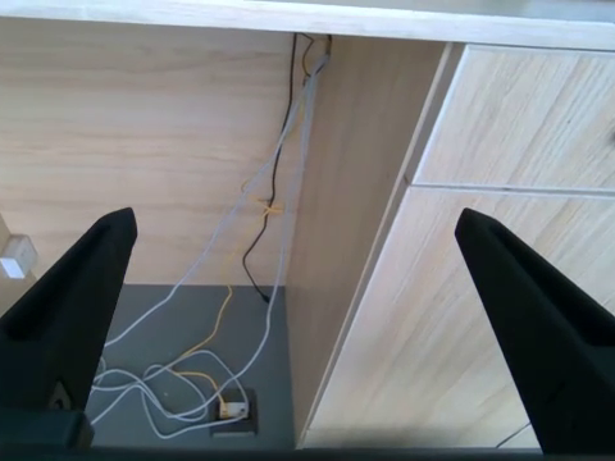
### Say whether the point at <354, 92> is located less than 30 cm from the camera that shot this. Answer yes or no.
No.

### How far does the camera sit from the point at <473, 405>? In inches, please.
29.5 in.

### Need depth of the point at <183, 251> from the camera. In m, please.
1.118 m.

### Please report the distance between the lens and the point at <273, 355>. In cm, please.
110.4 cm.

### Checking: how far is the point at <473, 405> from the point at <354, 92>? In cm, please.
55.5 cm.

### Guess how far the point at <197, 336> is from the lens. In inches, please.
43.8 in.

